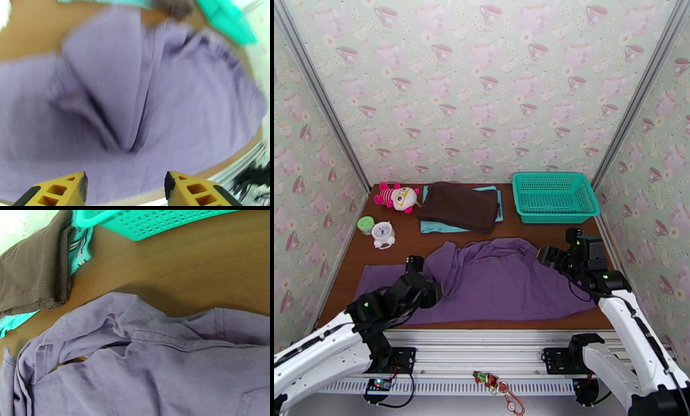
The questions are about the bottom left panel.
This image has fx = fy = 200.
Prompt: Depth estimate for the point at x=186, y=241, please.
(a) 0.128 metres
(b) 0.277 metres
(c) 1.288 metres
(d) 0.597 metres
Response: (b)

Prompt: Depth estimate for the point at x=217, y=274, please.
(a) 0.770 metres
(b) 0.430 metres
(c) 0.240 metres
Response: (c)

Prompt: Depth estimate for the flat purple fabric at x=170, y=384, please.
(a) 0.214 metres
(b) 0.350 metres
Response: (a)

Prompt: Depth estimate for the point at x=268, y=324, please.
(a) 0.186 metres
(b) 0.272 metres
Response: (a)

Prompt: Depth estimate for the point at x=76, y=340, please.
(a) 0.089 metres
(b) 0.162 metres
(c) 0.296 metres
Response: (c)

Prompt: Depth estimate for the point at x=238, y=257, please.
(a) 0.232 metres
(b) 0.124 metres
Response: (a)

